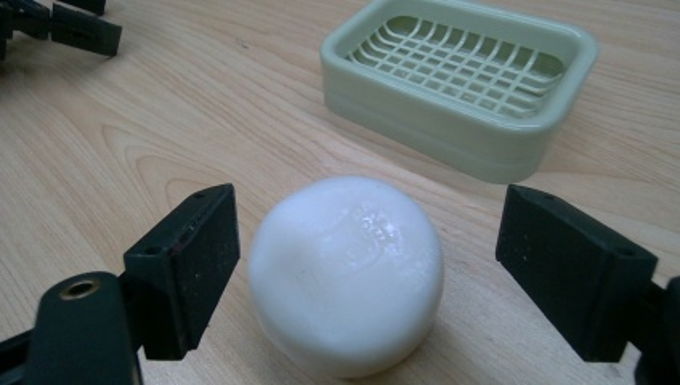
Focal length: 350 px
Measured from the camera, the pale green slatted soap dish seen at column 462, row 68 is 0.186 metres away.
Along the camera's viewing axis, point column 605, row 246 is 0.065 metres out.
In this image, the depth of point column 412, row 156 is roughly 0.175 metres.
A string stretched from point column 412, row 156 to the pale green slatted soap dish seen at column 462, row 68 would measure 0.057 metres.
Behind point column 544, row 204, at a greater camera distance, sits point column 24, row 267, by 0.083 metres.
Measured in 3D, the distance from point column 605, row 246 to point column 24, row 267 is 0.223 metres.
Between point column 196, row 186 and point column 182, row 225, the one more in the foreground is point column 182, row 225.
